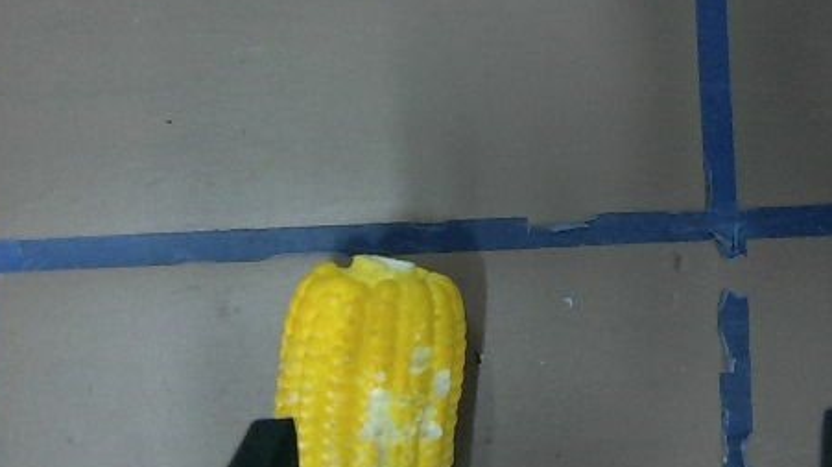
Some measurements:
the corn sideways distance from gripper = left by 41 mm
TCP to the corn along tool axis = 53 mm
